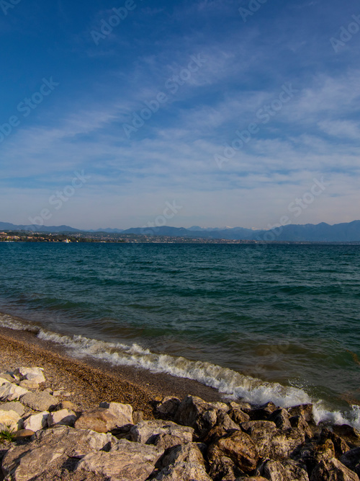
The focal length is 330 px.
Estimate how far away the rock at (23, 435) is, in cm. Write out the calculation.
Endpoints: (12, 435), (34, 432)
Real size: about 38.1 cm
Size in pixels = sqrt((34 - 12)^2 + (435 - 432)^2) = 22 px
Depth = focal length * real size / size in pixels = 330 * 38.1 / 22 = 571.5 cm
